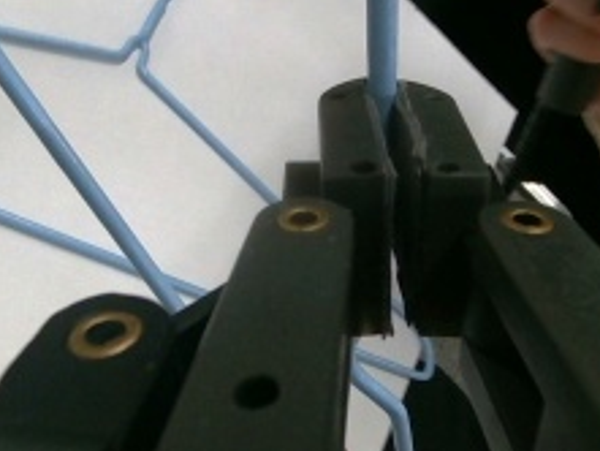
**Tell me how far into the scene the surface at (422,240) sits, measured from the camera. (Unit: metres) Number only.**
0.087

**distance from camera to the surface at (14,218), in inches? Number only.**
9.0

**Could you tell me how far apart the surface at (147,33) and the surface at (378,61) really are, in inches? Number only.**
8.8

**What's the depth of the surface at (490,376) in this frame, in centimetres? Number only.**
8.1

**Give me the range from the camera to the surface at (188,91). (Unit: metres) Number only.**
0.304

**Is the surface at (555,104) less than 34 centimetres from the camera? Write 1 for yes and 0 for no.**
1

